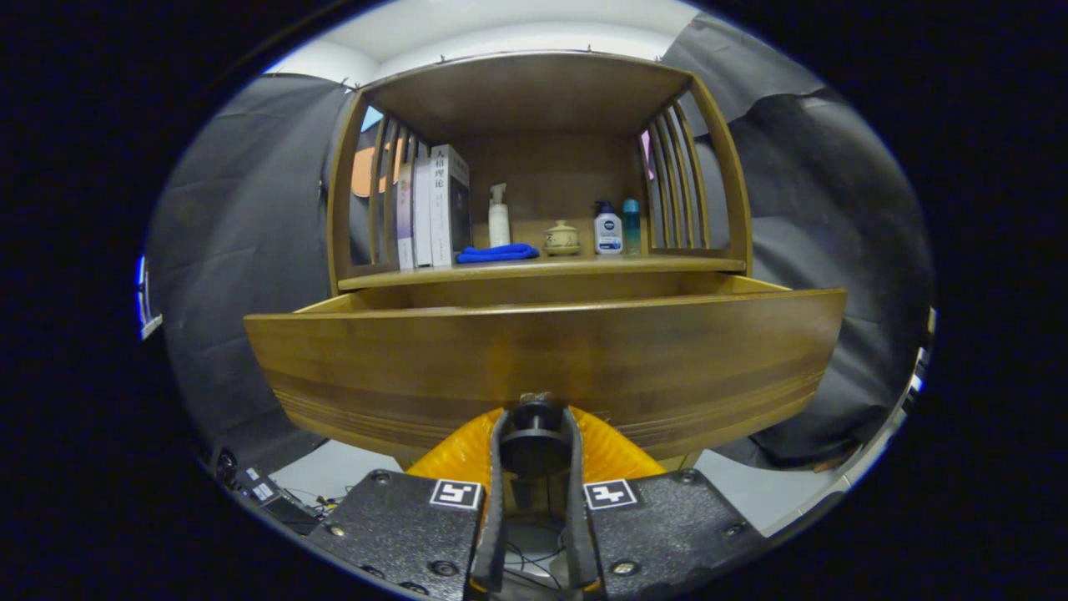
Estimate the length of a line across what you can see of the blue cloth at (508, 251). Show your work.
Actual span ≈ 14.5 cm
Edge pixels: (458, 255), (538, 250)
Apparent span = sqrt((538 - 458)^2 + (255 - 250)^2) = 80 px
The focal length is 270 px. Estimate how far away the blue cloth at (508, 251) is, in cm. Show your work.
Depth = focal length * actual span / apparent span = 270 * 14.5 / 80 = 48.9 cm
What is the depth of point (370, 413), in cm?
14.1
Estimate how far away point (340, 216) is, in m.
0.27
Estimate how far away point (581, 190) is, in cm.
57.6
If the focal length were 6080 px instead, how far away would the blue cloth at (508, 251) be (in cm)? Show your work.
Depth = focal length * actual span / apparent span = 6080 * 14.5 / 80 = 1102.0 cm
